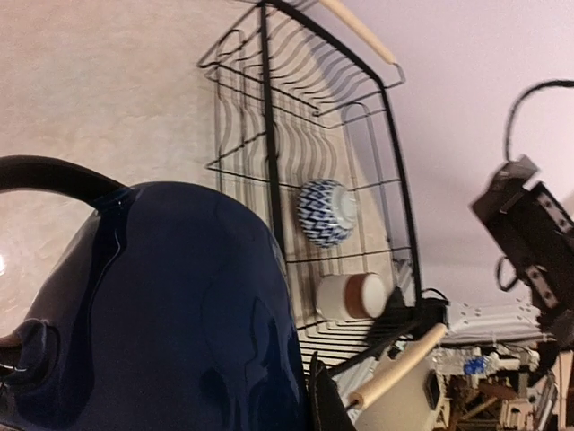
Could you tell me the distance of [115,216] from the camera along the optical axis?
0.08 m

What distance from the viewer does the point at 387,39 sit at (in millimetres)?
634

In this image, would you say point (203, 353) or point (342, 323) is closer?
point (203, 353)

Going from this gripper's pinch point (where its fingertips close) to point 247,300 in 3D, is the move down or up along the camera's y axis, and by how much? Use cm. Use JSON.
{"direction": "up", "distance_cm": 3.0}

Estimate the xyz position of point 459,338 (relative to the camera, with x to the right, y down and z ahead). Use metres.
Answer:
(0.527, 0.374, 0.828)

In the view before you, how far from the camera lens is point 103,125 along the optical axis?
304mm

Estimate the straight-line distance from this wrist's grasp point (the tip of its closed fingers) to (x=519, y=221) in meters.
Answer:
0.21

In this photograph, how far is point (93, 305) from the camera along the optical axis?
62 mm

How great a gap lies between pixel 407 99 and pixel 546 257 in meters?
0.57

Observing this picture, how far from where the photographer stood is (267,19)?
30.3 cm

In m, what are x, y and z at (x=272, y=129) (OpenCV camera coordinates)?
(-0.014, -0.077, 0.277)

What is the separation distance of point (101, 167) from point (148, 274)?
28.7 centimetres

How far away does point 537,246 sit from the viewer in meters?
0.19

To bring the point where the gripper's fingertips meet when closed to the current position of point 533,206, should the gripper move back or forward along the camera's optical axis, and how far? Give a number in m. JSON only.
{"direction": "forward", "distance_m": 0.101}

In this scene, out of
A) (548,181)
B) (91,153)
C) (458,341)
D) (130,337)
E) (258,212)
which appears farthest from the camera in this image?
(458,341)

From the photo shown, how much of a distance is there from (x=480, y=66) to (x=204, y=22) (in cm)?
55.2

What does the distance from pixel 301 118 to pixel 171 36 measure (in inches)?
11.04

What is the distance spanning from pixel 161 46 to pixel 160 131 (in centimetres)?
13.6

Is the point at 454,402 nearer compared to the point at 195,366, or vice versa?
the point at 195,366

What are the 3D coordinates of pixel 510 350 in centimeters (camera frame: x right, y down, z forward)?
(67.7, 40.9, 73.8)

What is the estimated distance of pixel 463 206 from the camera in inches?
26.21

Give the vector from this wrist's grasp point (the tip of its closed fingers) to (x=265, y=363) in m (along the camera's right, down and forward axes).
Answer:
(-0.007, -0.015, -0.023)

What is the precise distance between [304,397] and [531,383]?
1065mm

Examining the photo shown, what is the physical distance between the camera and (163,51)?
378 mm

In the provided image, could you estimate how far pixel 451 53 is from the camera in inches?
22.03

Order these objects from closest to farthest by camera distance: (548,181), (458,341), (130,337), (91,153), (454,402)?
1. (130,337)
2. (91,153)
3. (548,181)
4. (458,341)
5. (454,402)

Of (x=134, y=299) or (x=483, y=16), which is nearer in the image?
(x=134, y=299)
